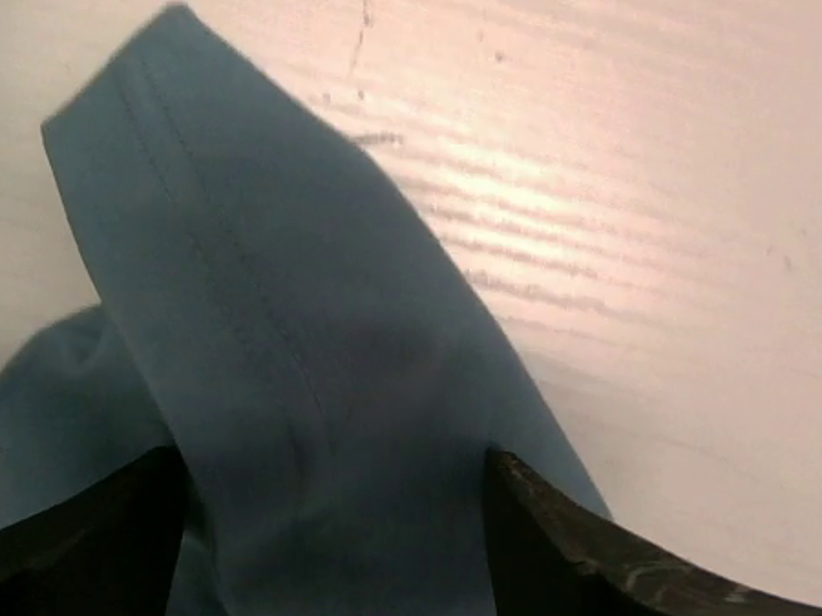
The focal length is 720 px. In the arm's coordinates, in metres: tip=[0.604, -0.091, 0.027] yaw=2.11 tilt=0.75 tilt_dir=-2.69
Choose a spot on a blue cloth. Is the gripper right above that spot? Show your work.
Blue cloth: pixel (287, 331)
Going straight down, the gripper lands at: (331, 466)
Error right in the picture ≈ -0.008 m
Error up in the picture ≈ 0.029 m
Picture right, in the arm's axes = (cos(yaw), sin(yaw)) = (cos(2.11), sin(2.11)) = (-0.513, 0.858)
Picture up, in the arm's axes = (-sin(yaw), cos(yaw)) = (-0.858, -0.513)
Move = error right · picture right + error up · picture up = -0.008 · (-0.513, 0.858) + 0.029 · (-0.858, -0.513) = (-0.021, -0.022) m
Target = tip + move = (0.604, -0.091) + (-0.021, -0.022) = (0.583, -0.113) m
Distance to move = √((-0.021)² + (-0.022)²) = 0.030 m
Lined up (within 0.02 m)? 0.030 ≥ 0.02, so no
